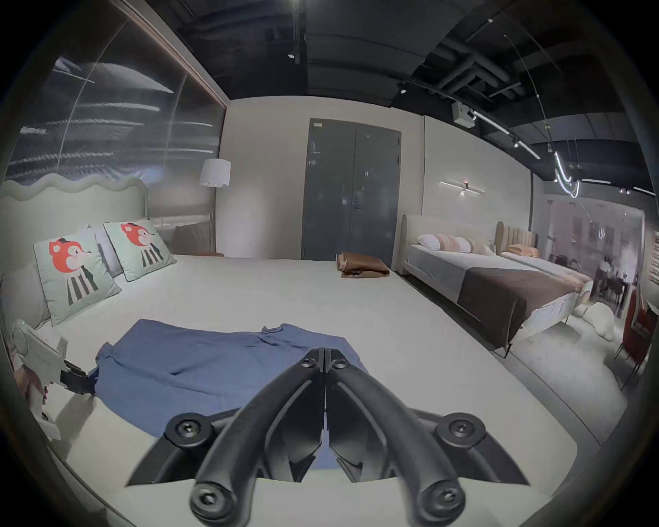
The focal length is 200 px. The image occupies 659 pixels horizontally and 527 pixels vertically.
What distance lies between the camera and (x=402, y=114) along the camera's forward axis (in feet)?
8.056

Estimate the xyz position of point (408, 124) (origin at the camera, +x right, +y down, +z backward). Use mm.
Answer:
(1301, -2312, -2507)

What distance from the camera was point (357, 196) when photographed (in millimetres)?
2780

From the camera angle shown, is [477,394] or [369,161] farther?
[369,161]

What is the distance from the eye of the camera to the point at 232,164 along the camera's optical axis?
2.470 meters

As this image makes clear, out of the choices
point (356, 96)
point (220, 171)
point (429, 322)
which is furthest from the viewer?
point (356, 96)

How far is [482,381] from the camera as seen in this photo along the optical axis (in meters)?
0.309

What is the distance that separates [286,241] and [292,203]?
22.15 inches

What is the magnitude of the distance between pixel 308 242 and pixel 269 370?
103.01 inches

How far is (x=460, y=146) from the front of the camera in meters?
2.619

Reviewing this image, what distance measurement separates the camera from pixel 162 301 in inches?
21.98

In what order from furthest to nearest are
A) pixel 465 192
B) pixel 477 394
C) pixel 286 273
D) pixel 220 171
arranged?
pixel 465 192
pixel 220 171
pixel 286 273
pixel 477 394

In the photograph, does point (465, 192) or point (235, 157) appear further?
point (465, 192)

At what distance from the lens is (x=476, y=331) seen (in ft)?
4.298

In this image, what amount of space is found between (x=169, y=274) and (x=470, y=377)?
1318mm

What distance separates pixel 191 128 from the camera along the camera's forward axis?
1582 mm

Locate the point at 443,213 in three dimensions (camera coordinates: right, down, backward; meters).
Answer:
(1.971, -0.876, -2.930)

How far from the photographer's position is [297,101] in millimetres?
2298

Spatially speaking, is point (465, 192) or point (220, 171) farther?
point (465, 192)

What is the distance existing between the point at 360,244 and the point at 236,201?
2000 millimetres

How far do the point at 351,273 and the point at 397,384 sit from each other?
2.367 feet

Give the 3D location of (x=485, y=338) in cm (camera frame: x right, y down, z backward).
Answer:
(127.0, 59.7, -118.1)
